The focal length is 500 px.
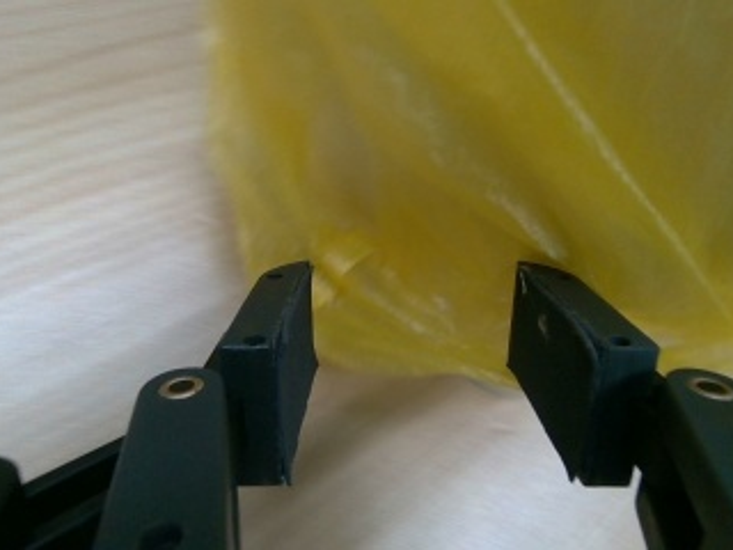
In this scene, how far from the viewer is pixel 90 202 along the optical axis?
141 millimetres

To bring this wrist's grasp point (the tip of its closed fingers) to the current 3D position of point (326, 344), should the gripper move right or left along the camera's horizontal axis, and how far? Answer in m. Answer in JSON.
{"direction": "left", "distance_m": 0.019}

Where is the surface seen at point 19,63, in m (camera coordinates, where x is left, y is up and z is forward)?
(0.109, 0.066, 0.154)

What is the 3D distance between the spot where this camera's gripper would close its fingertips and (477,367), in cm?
2.7

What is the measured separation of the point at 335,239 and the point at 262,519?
0.228 feet

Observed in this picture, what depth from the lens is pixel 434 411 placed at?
14.1 cm

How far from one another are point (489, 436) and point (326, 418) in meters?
0.05

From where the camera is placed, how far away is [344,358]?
127 millimetres

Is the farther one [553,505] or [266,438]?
[553,505]

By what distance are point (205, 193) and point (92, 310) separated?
47mm

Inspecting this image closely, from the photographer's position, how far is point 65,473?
0.205 ft

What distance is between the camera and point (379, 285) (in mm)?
109

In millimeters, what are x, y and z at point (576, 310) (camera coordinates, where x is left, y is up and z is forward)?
(-33, -6, 79)

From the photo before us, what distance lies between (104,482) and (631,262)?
90mm

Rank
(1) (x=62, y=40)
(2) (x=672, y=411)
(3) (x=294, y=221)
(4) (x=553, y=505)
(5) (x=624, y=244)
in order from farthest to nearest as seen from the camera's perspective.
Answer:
(1) (x=62, y=40), (4) (x=553, y=505), (3) (x=294, y=221), (5) (x=624, y=244), (2) (x=672, y=411)

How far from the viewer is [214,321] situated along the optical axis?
5.33 inches

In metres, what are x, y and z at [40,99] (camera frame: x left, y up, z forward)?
(0.100, 0.054, 0.151)

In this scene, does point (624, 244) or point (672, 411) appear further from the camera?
point (624, 244)

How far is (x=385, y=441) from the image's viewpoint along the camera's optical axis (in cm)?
13.4

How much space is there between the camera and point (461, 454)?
13.7 cm

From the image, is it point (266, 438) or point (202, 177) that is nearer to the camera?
point (266, 438)

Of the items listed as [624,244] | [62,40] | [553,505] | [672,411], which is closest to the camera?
[672,411]

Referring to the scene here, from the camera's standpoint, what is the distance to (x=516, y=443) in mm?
143

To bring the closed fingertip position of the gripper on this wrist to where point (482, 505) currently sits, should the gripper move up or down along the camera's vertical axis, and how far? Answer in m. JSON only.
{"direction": "down", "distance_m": 0.054}

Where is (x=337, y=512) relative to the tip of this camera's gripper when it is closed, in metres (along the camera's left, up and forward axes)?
(0.016, -0.051, 0.009)

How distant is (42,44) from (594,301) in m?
0.18

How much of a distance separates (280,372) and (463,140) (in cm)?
4.9
